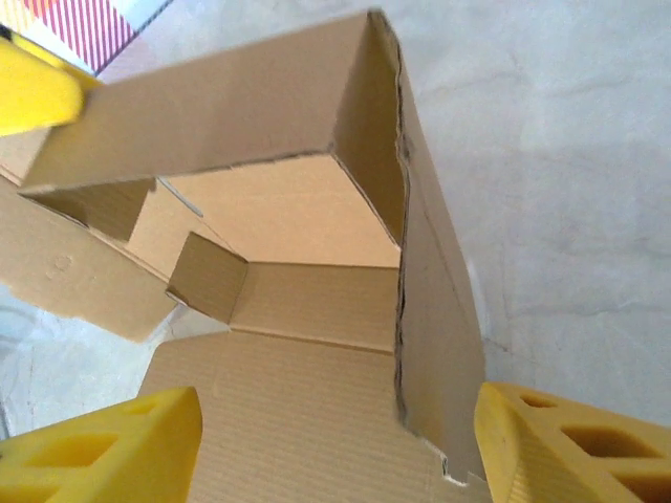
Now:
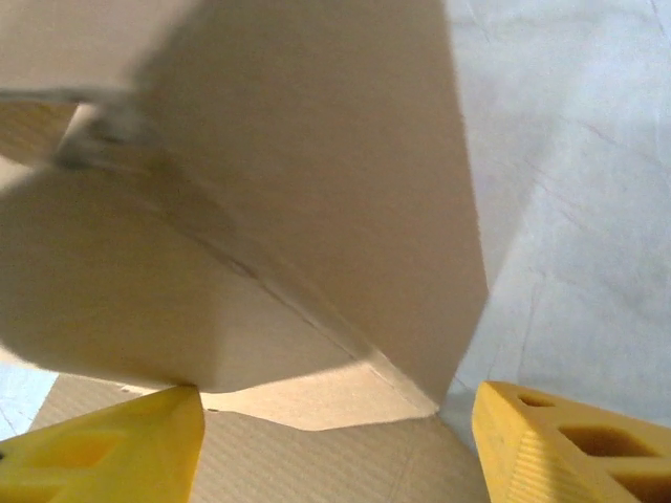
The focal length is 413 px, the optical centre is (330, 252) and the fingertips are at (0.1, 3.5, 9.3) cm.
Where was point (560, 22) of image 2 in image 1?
[467, 86]
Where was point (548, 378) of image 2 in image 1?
[524, 310]
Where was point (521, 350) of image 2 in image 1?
[502, 298]
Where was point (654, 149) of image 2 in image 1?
[547, 152]
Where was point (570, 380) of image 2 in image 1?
[539, 307]
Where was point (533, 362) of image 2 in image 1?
[512, 302]
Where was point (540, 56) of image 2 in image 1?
[459, 108]
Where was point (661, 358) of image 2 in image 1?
[591, 275]
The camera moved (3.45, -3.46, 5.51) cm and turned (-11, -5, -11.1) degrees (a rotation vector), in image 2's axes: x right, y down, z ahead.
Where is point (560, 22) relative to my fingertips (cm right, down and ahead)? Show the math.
In image 1: (467, 86)
Lens distortion: small
Corrected for the turn = (467, 86) rotated by (11, 5, 11.1) degrees = (567, 15)
Parallax in x = 567 − 560 = 7 px, too small to triangulate
Depth ≈ 19.6 cm
Right of the camera ≈ 11.0 cm
Down from the camera ≈ -11.1 cm
Offset = (right, down, depth) − fingertips = (11.0, -11.1, 19.6) − (0.1, 3.5, 9.3) = (10.9, -14.6, 10.3) cm
Between the fingers? no
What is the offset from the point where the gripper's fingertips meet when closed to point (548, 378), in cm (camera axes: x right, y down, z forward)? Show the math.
In image 1: (524, 310)
Lens distortion: small
Corrected for the turn = (524, 310) rotated by (11, 5, 11.1) degrees = (558, 272)
Parallax in y = 272 − 378 = -106 px
Pixels from centre = 272 − 252 = 20 px
Depth = (focal length × move down − pixels from centre × move ahead) ÷ parallax = (413 × (-3.46) − 20 × 5.51) ÷ (-106) = (-1428.98 − 110.2) ÷ (-106) = -1539.18 ÷ (-106) = 14.5 cm
Right of the camera = (x − centre x) × depth ÷ focal length = (548 − 330) × 14.5 ÷ 413 = 7.7 cm
Down from the camera = (y − centre y) × depth ÷ focal length = (378 − 252) × 14.5 ÷ 413 = 4.4 cm
Offset = (right, down, depth) − fingertips = (7.7, 4.4, 14.5) − (0.1, 3.5, 9.3) = (7.6, 0.9, 5.2) cm
Between the fingers? no
